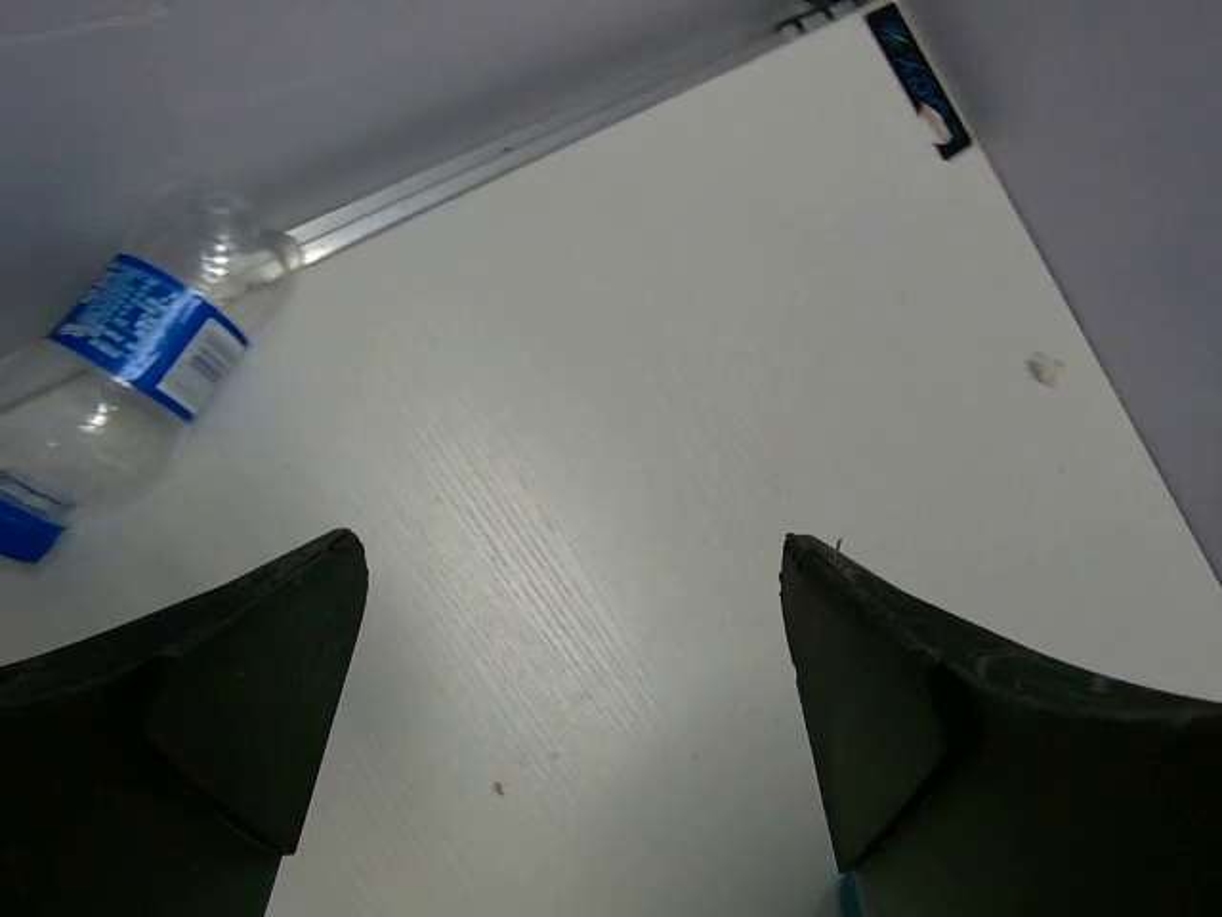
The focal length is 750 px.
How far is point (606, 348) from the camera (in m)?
0.393
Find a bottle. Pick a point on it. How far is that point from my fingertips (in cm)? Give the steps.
Where the fingertips would meet: at (569, 550), depth ≈ 14.9 cm
Bottle: at (100, 402), depth ≈ 30.5 cm
Ahead = object depth − fingertip depth = 30.5 − 14.9 = 15.6 cm
Right of the fingertips ≈ -19.8 cm
Down from the fingertips ≈ -4.3 cm
Straight-line distance = √(ahead² + right² + down²) = √(15.6² + (-19.8)² + (-4.3)²) = 25.6 cm
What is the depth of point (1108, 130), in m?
0.445
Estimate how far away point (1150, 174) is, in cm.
44.0
